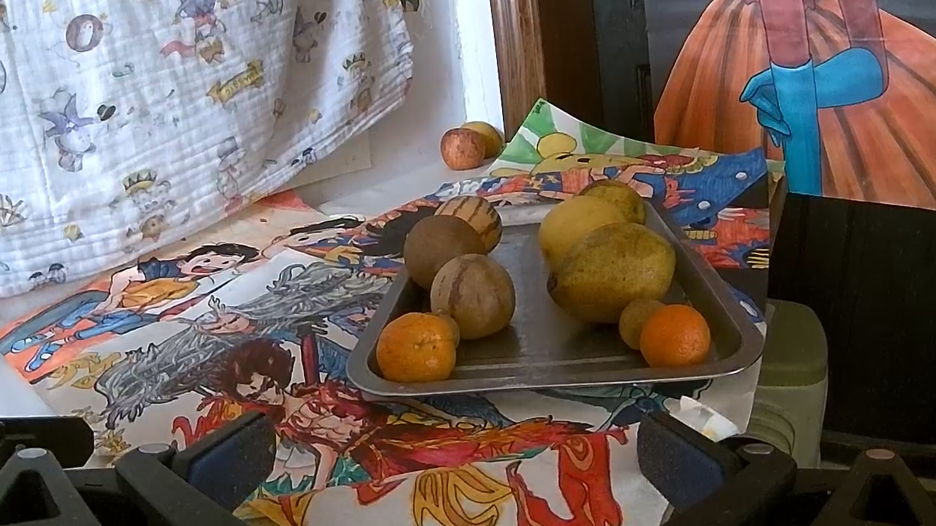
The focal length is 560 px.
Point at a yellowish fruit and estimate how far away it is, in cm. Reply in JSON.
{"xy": [576, 215], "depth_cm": 35.3}
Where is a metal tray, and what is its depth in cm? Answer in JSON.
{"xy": [547, 347], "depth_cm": 29.2}
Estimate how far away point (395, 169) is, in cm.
76.6
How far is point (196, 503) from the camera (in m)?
0.07
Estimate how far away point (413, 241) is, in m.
0.36
